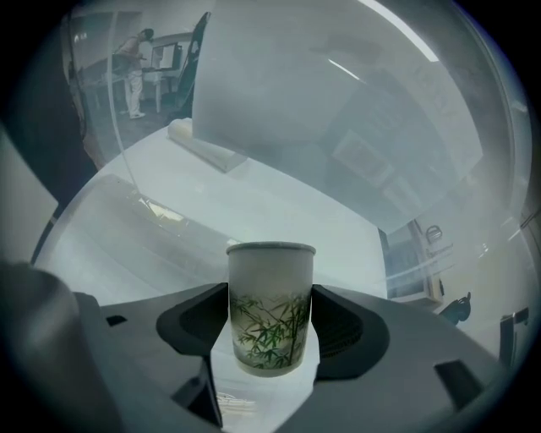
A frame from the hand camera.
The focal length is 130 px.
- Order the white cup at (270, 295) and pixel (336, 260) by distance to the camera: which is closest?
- The white cup at (270, 295)
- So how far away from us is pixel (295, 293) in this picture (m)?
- 0.081 m
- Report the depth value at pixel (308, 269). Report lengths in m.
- 0.092 m
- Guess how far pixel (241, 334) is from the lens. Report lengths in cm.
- 7.5 cm
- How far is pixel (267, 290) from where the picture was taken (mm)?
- 78 mm
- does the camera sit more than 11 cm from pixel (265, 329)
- No
